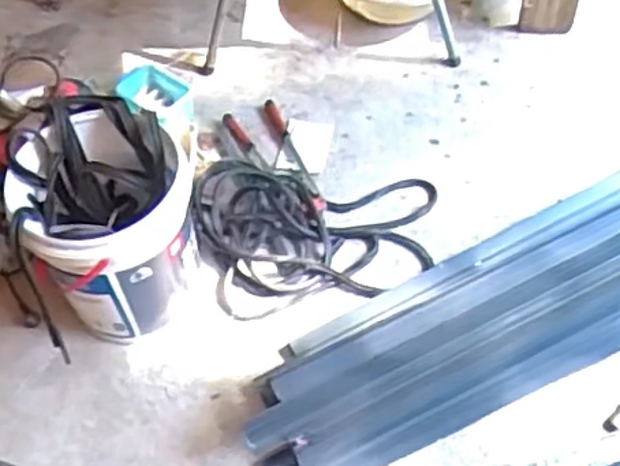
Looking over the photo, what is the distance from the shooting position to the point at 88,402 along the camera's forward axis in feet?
5.054

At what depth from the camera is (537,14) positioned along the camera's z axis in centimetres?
218.4

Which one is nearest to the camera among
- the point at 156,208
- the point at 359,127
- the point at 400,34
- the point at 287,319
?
the point at 156,208

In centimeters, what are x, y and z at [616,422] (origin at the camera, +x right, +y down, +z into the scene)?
(56.5, 35.0, 147.3)

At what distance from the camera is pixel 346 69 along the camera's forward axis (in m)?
2.063

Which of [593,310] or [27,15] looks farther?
[27,15]

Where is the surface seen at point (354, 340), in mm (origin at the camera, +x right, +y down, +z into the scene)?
(82, 200, 1485)

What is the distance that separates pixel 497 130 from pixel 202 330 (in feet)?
2.850

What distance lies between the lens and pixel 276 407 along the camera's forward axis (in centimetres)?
138.6

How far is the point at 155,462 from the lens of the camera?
1467 mm

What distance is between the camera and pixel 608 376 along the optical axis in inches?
60.65

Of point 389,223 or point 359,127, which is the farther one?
point 359,127

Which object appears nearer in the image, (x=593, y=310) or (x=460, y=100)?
(x=593, y=310)

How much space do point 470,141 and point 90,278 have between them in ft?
3.219

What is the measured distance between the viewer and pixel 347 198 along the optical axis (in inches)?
73.20

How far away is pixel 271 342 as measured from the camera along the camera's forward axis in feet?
5.282

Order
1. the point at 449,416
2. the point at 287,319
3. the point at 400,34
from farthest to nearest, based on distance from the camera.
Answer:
1. the point at 400,34
2. the point at 287,319
3. the point at 449,416

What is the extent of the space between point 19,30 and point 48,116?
33.42 inches

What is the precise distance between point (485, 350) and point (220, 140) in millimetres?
813

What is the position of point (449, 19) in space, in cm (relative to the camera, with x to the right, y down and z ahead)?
(38.7, -58.9, 220.0)

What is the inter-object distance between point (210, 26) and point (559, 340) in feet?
3.994

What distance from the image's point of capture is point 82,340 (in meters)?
1.601

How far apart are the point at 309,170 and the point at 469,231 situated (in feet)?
1.380
